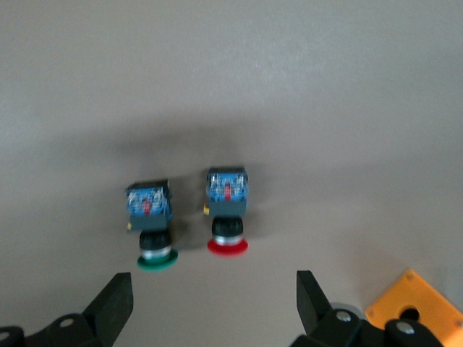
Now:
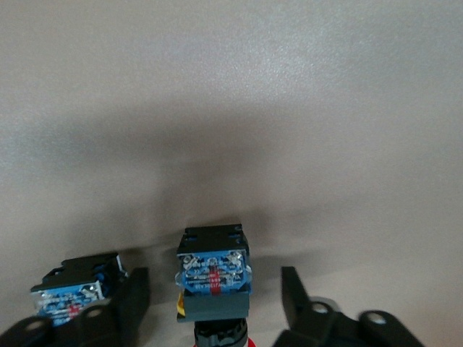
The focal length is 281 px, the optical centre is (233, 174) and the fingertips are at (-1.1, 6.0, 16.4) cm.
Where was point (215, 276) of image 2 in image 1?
[228, 190]
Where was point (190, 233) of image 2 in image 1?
[214, 168]
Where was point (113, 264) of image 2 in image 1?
[165, 184]
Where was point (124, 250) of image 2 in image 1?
[172, 177]
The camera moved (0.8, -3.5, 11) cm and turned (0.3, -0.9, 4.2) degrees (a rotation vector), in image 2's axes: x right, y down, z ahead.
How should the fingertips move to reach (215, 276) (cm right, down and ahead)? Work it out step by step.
Match in image 1: (228, 190)
Lens distortion: small
Corrected for the turn = (228, 190) rotated by (-0.3, 0.9, -4.2) degrees = (234, 192)
Disparity in y = 192 - 276 = -84 px
Pixels from centre = 192 - 174 = 18 px
Depth = (focal length × move down - pixels from centre × move ahead) / disparity = (281 × (-3.5) - 18 × 11) / (-84) = (-983.5 - 198) / (-84) = -1181.5 / (-84) = 14.1 cm
Right of the camera = (x - centre x) × depth / focal length = (215 - 233) × 14.1 / 281 = -0.9 cm
Down from the camera = (y - centre y) × depth / focal length = (276 - 174) × 14.1 / 281 = 5.1 cm
Offset = (right, down, depth) - fingertips = (-0.9, 5.1, 14.1) - (-1.1, 6.0, 16.4) = (0.2, -0.9, -2.3) cm
If I closed now, would that point be between the fingertips? maybe
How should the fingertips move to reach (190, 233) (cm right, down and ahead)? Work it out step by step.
Match in image 1: (214, 168)
Lens distortion: small
Corrected for the turn = (214, 168) rotated by (-0.3, 0.9, -4.2) degrees = (218, 171)
Disparity in y = 171 - 233 = -62 px
Pixels from centre = 171 - 174 = -3 px
Depth = (focal length × move down - pixels from centre × move ahead) / disparity = (281 × (-3.5) - (-3) × 11) / (-62) = (-983.5 - (-33)) / (-62) = -950.5 / (-62) = 15.3 cm
Right of the camera = (x - centre x) × depth / focal length = (190 - 233) × 15.3 / 281 = -2.3 cm
Down from the camera = (y - centre y) × depth / focal length = (233 - 174) × 15.3 / 281 = 3.2 cm
Offset = (right, down, depth) - fingertips = (-2.3, 3.2, 15.3) - (-1.1, 6.0, 16.4) = (-1.2, -2.8, -1.1) cm
If I closed now, would that point be between the fingertips? no
